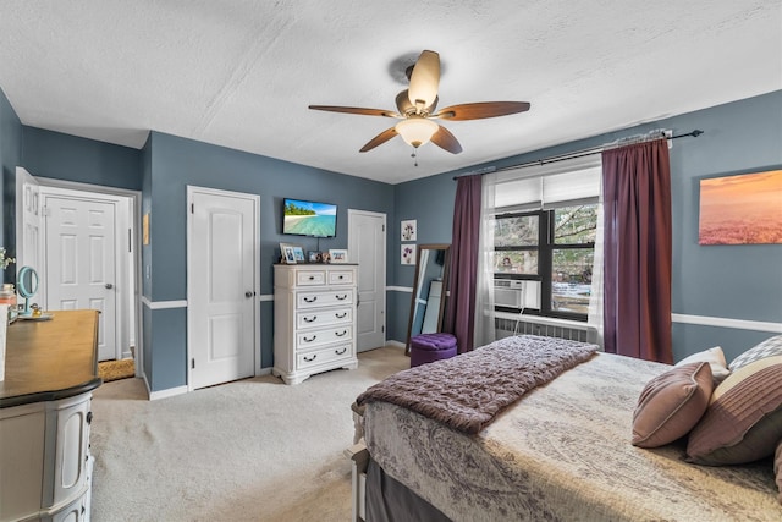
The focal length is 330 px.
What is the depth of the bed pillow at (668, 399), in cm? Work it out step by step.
Opposite edges: (687, 363), (655, 448)
Actual size ≈ 29.1 cm
Size in the image = sqrt((687 - 655)^2 + (448 - 363)^2) = 91 px
Depth = focal length * actual size / size in the image = 330 * 29.1 / 91 = 105.5 cm
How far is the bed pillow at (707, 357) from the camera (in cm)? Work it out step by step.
Opposite edges: (674, 366), (722, 349)
Actual size ≈ 22.1 cm
Size in the image = sqrt((722 - 674)^2 + (366 - 349)^2) = 51 px
Depth = focal length * actual size / size in the image = 330 * 22.1 / 51 = 143.0 cm
